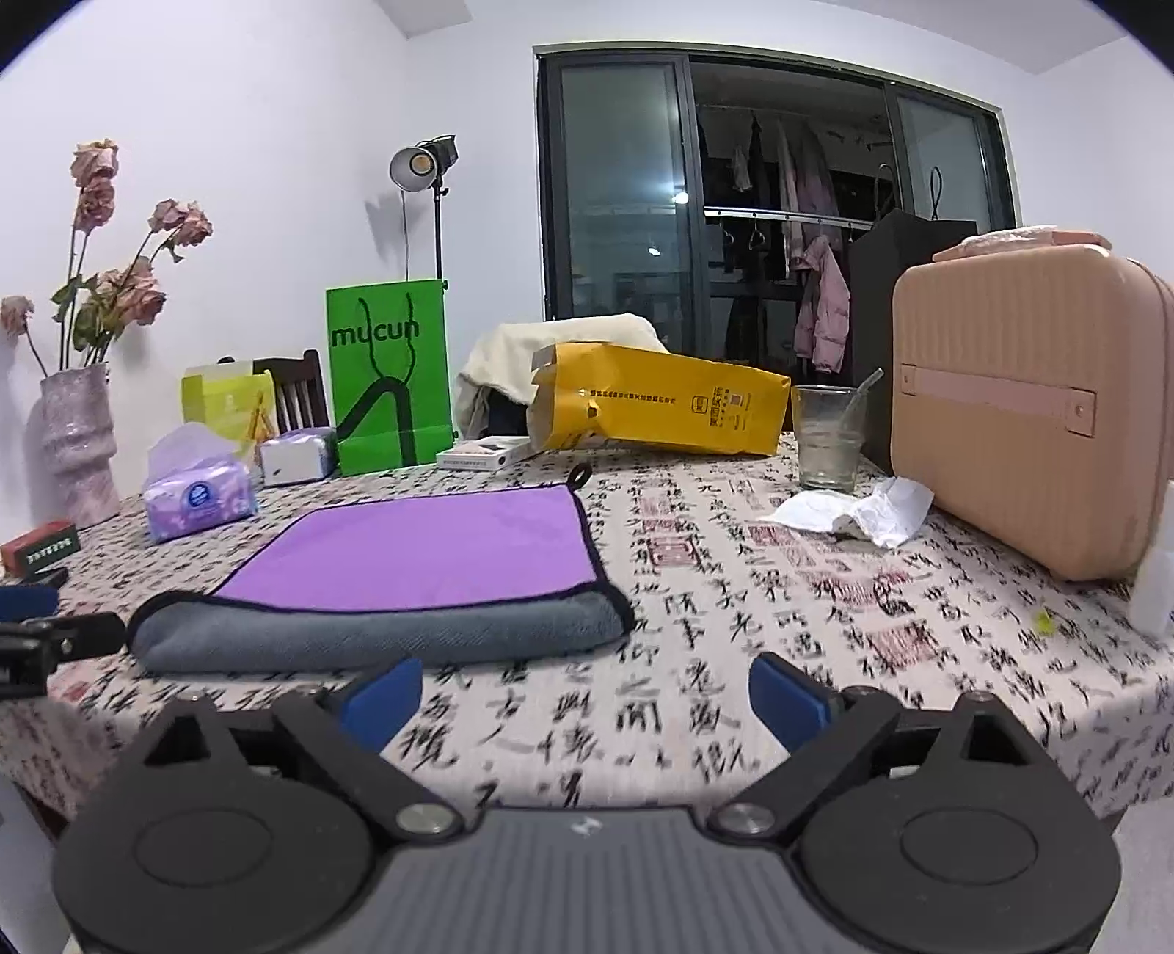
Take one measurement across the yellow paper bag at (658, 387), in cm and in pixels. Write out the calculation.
Physical size: about 11.3 cm
Edges: (657, 445), (660, 353)
Size in the image = sqrt((660 - 657)^2 + (445 - 353)^2) = 92 px
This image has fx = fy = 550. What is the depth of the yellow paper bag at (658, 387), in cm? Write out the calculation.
Depth = focal length * physical size / size in the image = 550 * 11.3 / 92 = 67.6 cm
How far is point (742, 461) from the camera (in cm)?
68.7
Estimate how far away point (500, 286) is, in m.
2.004
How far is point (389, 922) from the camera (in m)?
0.038
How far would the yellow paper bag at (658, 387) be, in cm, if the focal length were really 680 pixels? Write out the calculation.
Depth = focal length * physical size / size in the image = 680 * 11.3 / 92 = 83.5 cm
